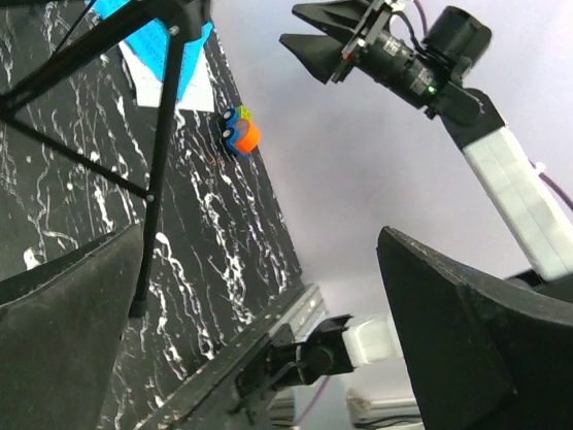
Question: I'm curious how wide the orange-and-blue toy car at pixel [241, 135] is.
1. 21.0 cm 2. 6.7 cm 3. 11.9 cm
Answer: 2

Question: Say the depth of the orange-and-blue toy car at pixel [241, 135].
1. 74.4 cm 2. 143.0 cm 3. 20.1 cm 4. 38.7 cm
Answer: 1

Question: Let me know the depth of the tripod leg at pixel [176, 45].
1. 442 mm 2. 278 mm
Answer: 2

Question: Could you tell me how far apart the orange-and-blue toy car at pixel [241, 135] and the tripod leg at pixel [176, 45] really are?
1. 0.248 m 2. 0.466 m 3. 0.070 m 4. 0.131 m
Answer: 2

